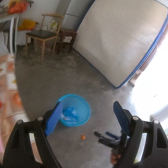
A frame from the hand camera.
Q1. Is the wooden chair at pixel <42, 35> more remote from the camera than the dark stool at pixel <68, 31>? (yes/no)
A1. no

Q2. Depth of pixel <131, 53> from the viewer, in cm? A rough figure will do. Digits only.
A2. 95

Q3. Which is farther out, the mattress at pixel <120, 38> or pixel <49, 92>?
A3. mattress at pixel <120, 38>

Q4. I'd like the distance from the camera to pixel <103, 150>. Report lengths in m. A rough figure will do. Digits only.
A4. 0.55

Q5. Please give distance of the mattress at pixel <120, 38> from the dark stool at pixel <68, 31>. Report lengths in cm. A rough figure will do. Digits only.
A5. 88

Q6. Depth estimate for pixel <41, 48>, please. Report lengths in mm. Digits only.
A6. 1243

